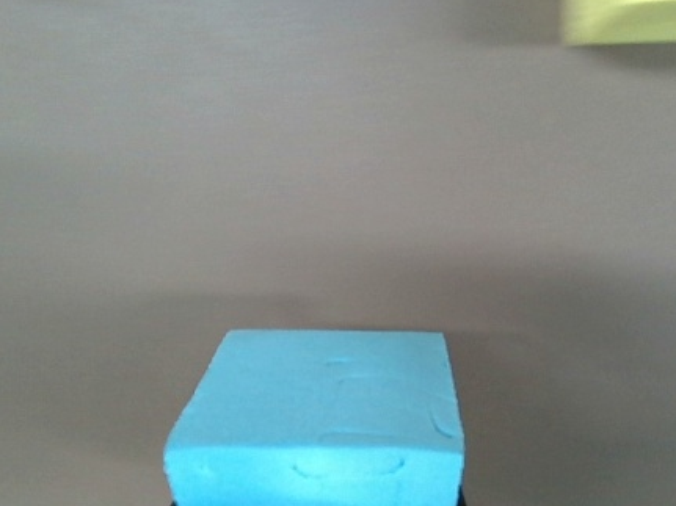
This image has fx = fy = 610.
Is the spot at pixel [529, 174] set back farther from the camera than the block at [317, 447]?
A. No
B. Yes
B
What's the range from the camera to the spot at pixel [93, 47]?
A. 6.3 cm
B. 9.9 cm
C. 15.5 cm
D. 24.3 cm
D
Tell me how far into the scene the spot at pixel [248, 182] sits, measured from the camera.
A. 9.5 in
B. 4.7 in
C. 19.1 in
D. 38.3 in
A
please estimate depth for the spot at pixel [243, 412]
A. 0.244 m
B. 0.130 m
B
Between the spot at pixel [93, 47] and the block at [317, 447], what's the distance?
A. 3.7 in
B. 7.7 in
B
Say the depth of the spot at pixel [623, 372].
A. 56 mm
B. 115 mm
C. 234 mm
C
